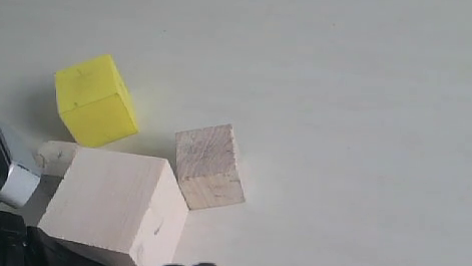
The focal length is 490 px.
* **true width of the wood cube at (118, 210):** 11 cm
